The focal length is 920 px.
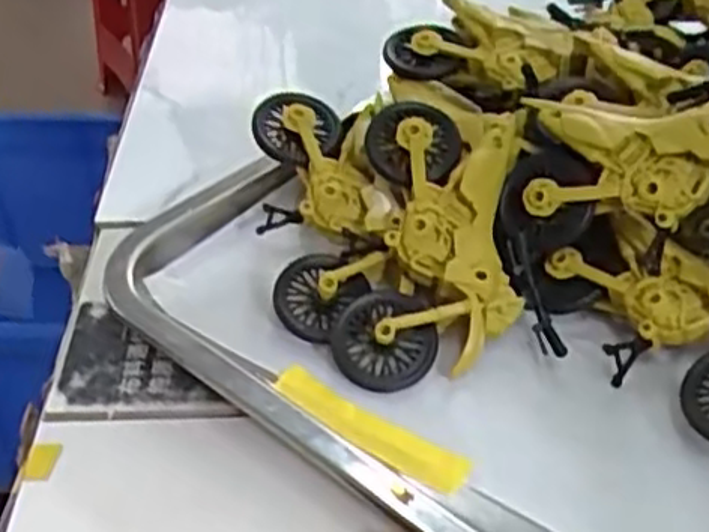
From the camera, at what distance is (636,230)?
0.342m

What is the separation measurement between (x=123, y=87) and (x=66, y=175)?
750 mm

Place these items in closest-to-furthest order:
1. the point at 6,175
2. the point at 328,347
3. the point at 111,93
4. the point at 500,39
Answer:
1. the point at 328,347
2. the point at 500,39
3. the point at 6,175
4. the point at 111,93

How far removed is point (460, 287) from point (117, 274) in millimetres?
129

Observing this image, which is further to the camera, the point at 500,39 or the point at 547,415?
the point at 500,39

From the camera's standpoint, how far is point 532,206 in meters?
0.346

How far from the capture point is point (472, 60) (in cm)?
40.1

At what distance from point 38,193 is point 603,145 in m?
0.845

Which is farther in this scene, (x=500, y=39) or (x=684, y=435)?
(x=500, y=39)

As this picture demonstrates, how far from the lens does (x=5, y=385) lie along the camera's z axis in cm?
80.7

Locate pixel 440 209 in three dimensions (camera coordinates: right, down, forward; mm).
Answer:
(33, -21, 347)

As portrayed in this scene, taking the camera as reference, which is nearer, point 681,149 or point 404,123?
point 681,149

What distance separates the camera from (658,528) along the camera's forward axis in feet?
0.925

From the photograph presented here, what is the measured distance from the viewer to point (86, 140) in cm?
102.8

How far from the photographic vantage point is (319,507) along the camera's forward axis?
0.992 ft

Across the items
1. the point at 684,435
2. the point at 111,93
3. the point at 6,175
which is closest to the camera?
the point at 684,435

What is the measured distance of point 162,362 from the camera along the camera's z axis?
0.345 meters

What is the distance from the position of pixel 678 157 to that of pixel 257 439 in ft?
0.586

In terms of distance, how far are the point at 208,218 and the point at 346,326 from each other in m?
0.090

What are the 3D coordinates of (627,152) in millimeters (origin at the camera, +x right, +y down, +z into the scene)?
(98, -41, 332)

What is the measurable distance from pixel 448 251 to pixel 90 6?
5.163ft

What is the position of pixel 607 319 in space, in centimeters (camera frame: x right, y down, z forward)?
(9.7, 2.0, 35.2)

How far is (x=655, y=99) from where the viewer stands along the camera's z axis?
36.3cm
